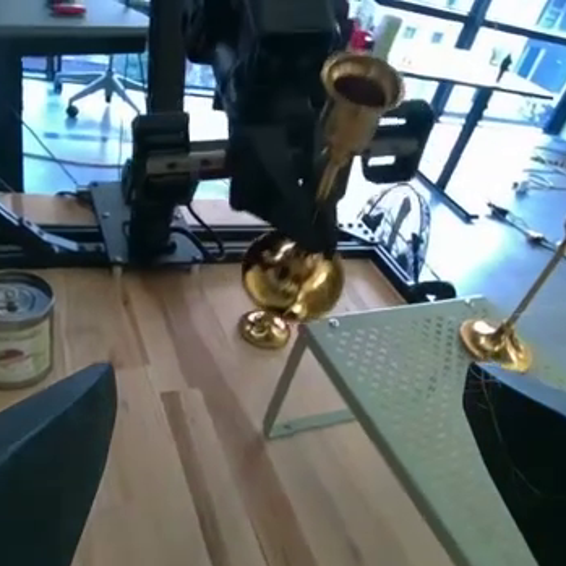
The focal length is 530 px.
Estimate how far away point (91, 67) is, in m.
3.492
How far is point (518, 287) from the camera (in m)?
2.714
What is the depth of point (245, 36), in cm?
30.3
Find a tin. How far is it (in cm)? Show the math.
Location: (8, 305)
Edge pixels: (7, 271), (7, 388)
Apparent size = 388 - 271 = 117 px
True size: about 11.2 cm
Distance = focal length * true size / apparent size = 530 * 11.2 / 117 = 50.7 cm
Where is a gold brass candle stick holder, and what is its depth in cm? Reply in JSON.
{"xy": [492, 341], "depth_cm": 46.7}
